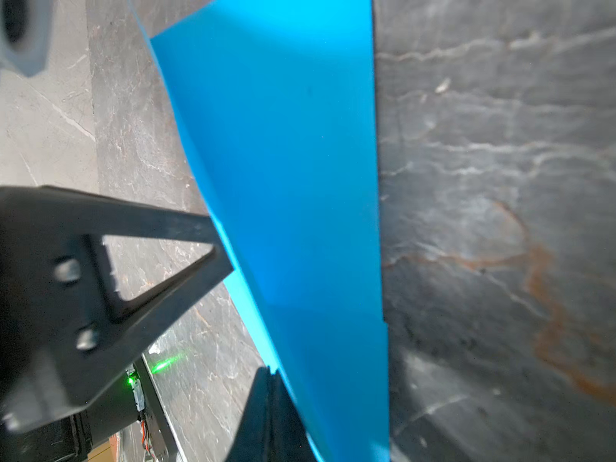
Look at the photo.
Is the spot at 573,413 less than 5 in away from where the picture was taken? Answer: yes
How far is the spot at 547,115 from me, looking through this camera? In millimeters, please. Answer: 56 mm, roughly.
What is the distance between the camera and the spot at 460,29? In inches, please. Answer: It's roughly 2.5 in from the lens.
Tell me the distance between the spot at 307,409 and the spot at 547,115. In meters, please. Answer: Approximately 0.086 m.
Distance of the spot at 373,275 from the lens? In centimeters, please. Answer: 8.3 cm or so.
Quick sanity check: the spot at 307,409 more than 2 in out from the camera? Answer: yes
